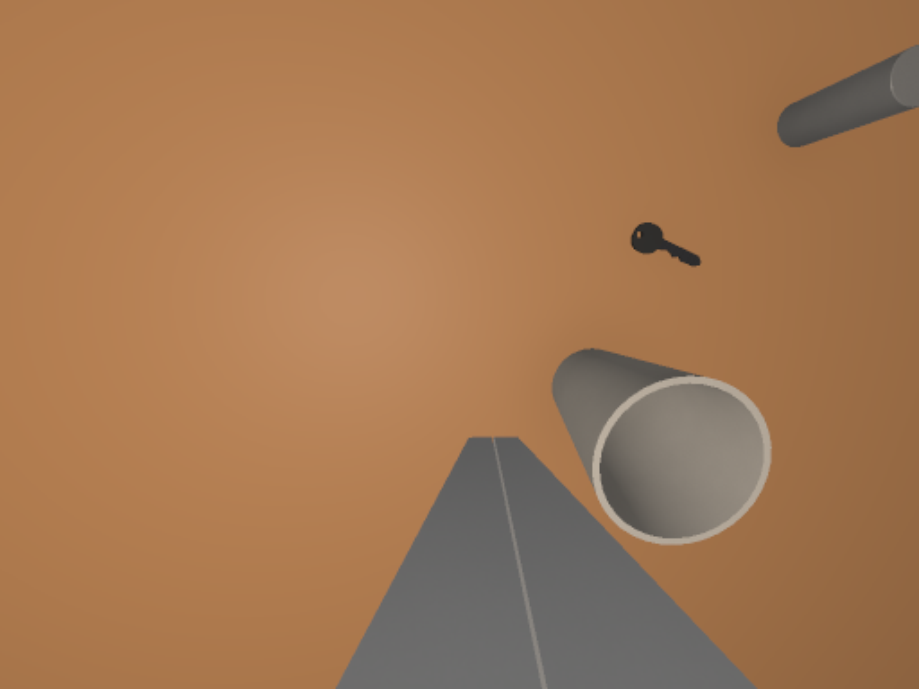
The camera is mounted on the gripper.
What's the distance to the cup at (663, 444) from the camera position, in mm?
Answer:
Around 233 millimetres.
To aim at the cylinder at (853, 101), where should the TCP go, across and up or down, in mm?
Answer:
The offset is 186 millimetres right and 109 millimetres up.
whats the distance to the key at (656, 243) from the gripper fingers
(Unit: mm)
Answer:
Roughly 204 millimetres.
Aligning with point (767, 237). Lateral correction? Vertical correction, in mm?
Answer:
The move is 187 millimetres right and 38 millimetres up.
depth of the cylinder at (853, 101)
(Unit: mm)
Answer:
210 millimetres from the camera.
Work out how far the gripper fingertips are from point (352, 316). (Unit: mm)
Answer:
174 millimetres in a straight line.
Determine if the end effector, advanced 400 millimetres along its pointing direction, would still be short of point (216, 219).
Answer:
no
The cup at (663, 444) is to the right of the end effector, true?
Answer:
yes
